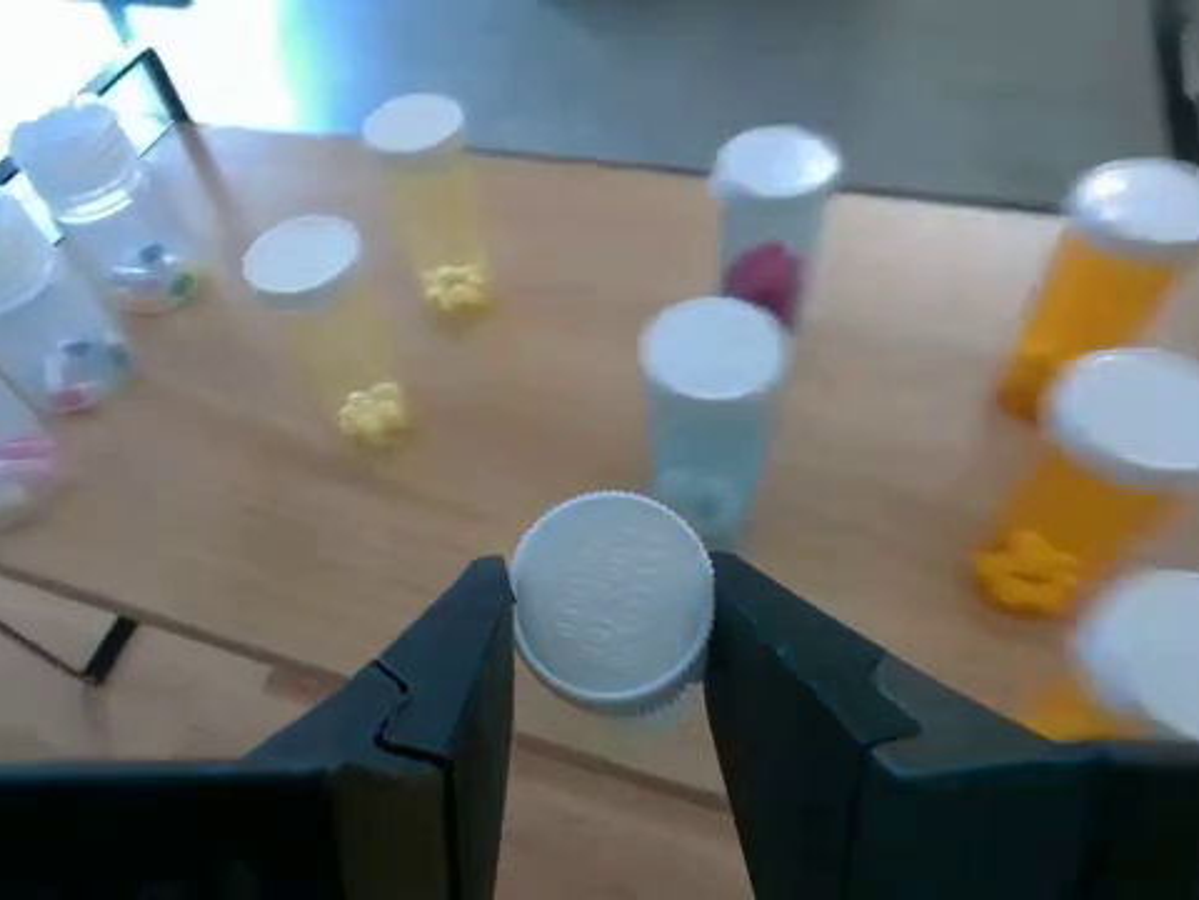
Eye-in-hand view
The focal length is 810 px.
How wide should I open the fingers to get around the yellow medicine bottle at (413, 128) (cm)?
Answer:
2.3 cm wide.
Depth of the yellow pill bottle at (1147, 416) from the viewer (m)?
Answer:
0.134 m.
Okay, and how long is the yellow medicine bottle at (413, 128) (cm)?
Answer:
Maybe 6.5 cm.
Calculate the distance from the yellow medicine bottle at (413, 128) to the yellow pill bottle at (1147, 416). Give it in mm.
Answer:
It's about 171 mm.
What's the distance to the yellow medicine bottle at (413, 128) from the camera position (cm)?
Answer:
Somewhere near 20.8 cm.
